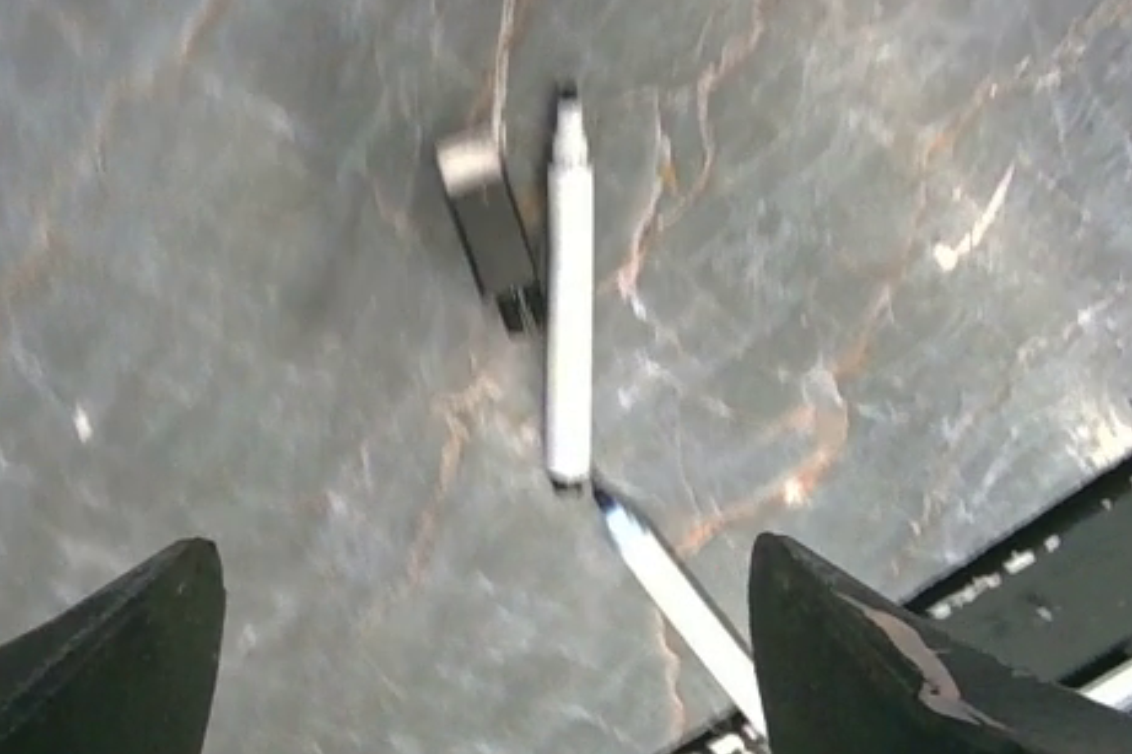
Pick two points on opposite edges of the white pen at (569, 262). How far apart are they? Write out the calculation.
Actual size ≈ 8.4 cm
Opposite edges: (569, 84), (569, 489)
Apparent size = 489 − 84 = 405 px
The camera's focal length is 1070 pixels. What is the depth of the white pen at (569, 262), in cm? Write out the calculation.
Depth = focal length × actual size / apparent size = 1070 × 8.4 / 405 = 22.2 cm
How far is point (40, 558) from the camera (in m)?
0.247
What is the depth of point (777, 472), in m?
0.243
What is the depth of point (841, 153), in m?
0.214
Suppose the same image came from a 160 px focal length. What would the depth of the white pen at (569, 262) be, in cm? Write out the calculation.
Depth = focal length × actual size / apparent size = 160 × 8.4 / 405 = 3.3 cm
